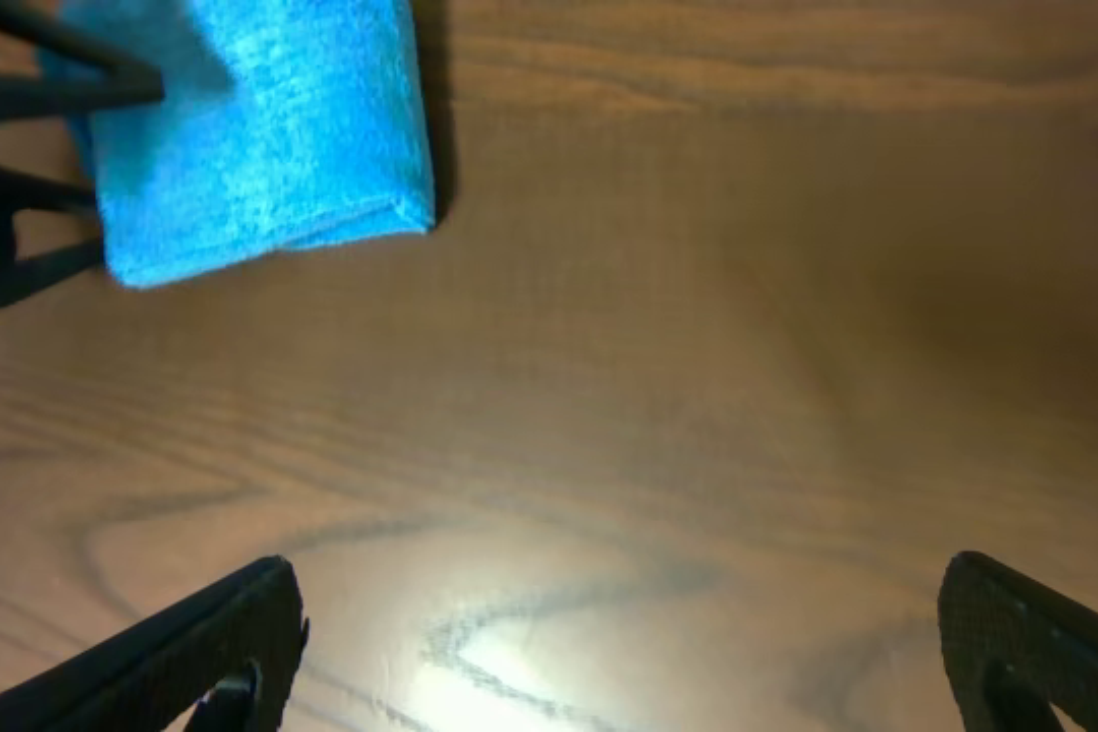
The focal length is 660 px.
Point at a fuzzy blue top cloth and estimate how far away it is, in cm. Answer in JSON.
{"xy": [275, 161], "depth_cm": 26.8}
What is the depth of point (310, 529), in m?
0.28
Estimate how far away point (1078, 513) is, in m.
0.21
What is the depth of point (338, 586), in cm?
27.0
